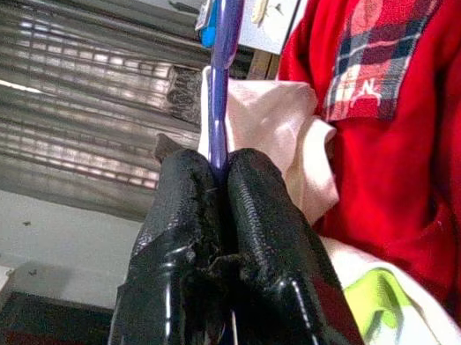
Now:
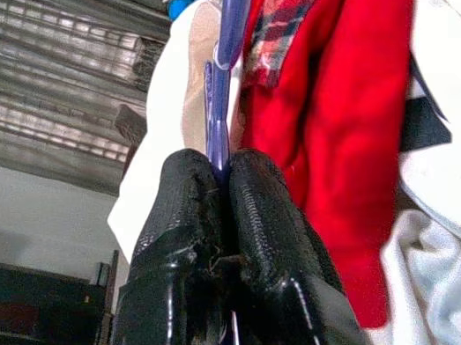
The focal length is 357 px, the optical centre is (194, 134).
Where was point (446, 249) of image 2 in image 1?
out of view
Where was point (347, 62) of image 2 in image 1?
out of view
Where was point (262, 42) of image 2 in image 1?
[357, 66]
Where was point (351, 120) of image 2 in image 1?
out of view
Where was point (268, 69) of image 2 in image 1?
[378, 98]
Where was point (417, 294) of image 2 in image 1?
out of view
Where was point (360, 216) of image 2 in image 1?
out of view
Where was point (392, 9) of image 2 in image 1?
out of view
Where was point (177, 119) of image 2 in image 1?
hidden
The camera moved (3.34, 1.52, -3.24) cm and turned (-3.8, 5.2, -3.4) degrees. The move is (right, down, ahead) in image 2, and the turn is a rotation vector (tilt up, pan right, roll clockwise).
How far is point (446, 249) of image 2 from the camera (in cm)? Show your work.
Match in image 1: out of view, so can't triangulate
Depth by eye ≈ 13.2 cm
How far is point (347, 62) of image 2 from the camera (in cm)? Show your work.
Match in image 1: out of view, so can't triangulate
Depth by eye ≈ 19.0 cm
